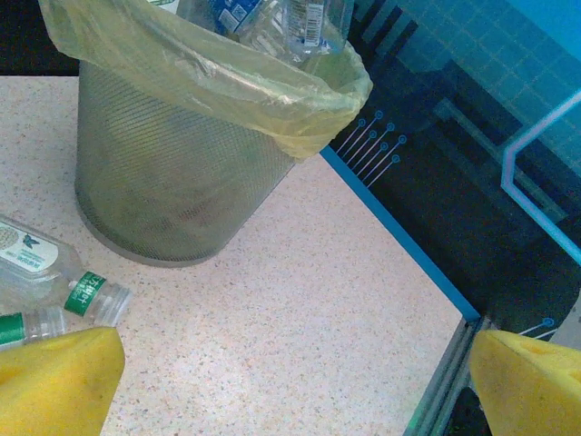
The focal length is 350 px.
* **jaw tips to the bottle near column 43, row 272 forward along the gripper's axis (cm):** 18
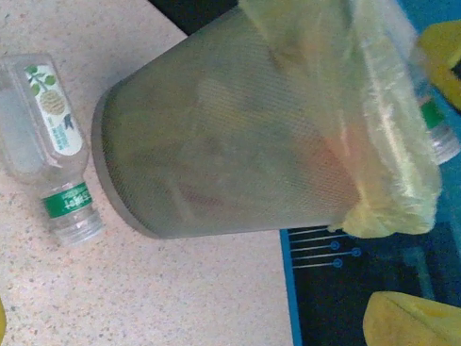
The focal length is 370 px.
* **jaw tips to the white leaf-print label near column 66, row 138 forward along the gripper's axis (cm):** 21
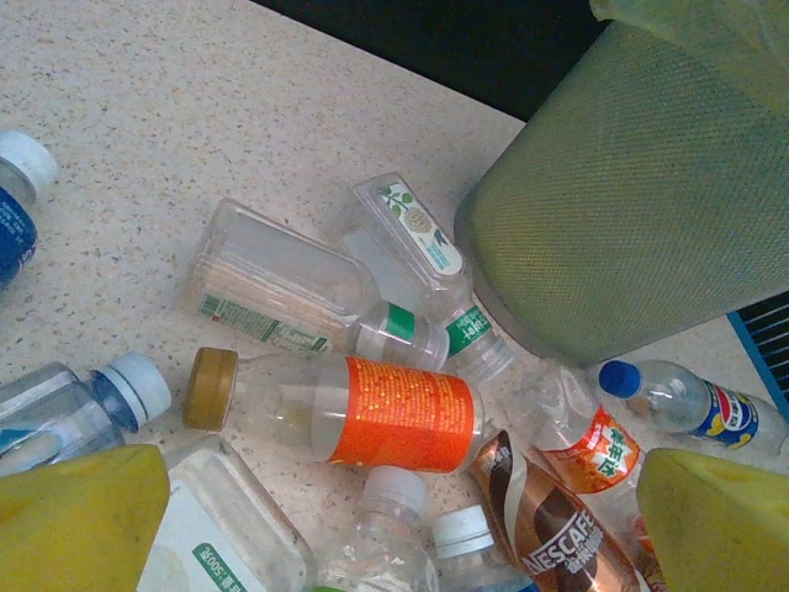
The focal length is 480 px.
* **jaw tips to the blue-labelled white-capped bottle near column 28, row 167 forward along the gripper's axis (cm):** 16
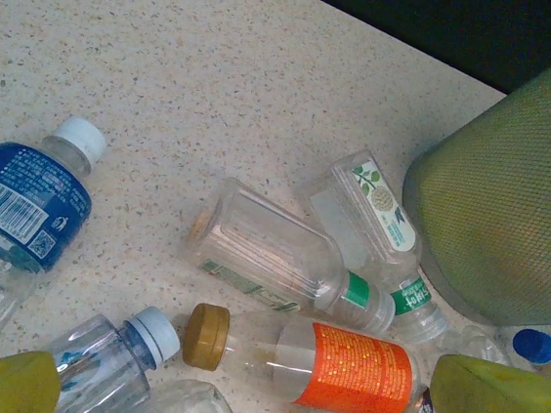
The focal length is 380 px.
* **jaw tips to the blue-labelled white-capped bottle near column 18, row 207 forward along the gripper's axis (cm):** 10
